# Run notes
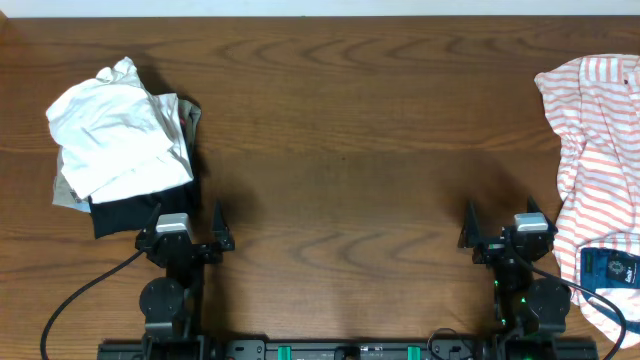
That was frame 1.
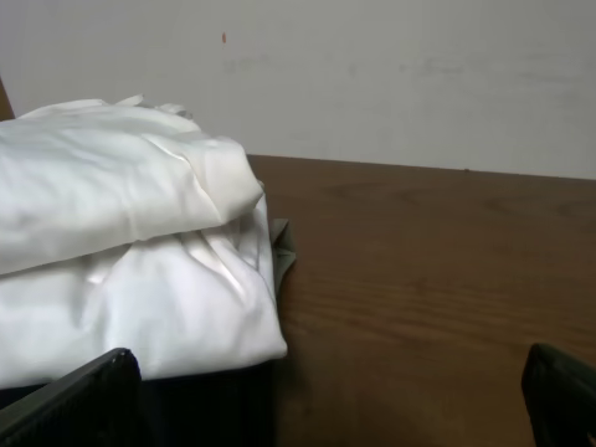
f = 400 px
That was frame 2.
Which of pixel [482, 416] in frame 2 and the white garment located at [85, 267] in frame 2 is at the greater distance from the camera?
pixel [482, 416] in frame 2
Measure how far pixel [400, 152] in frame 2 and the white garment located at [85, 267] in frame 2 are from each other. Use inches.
19.4
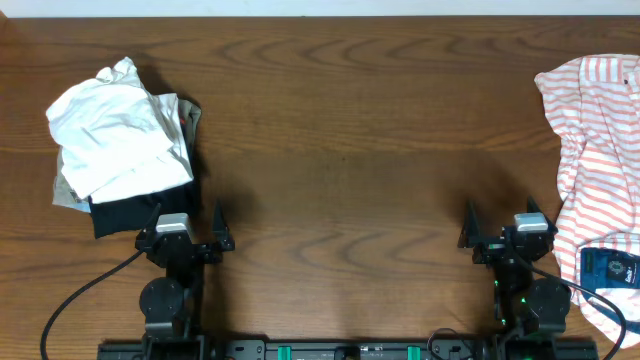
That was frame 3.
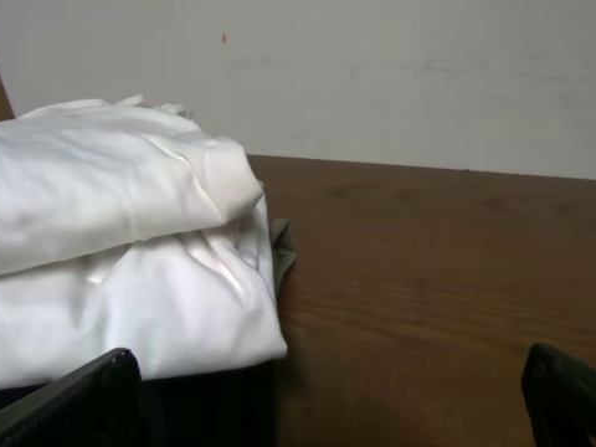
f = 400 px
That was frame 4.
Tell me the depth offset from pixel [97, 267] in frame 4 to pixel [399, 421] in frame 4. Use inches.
2.5
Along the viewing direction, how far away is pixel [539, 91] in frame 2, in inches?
20.6
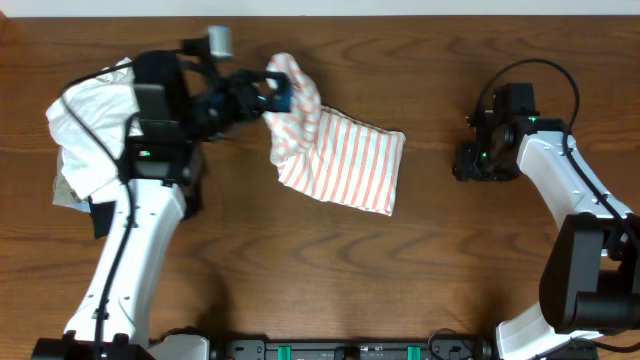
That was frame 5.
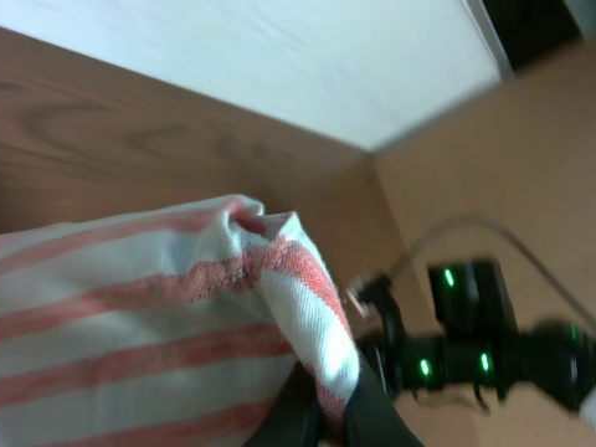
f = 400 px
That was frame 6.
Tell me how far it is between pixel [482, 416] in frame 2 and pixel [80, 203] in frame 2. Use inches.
10.6
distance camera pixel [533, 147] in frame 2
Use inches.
22.1
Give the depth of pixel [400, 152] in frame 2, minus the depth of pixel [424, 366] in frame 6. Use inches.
8.1
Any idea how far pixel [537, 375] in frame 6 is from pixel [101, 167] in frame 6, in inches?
18.1
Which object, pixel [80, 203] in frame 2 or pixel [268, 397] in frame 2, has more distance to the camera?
pixel [268, 397] in frame 2
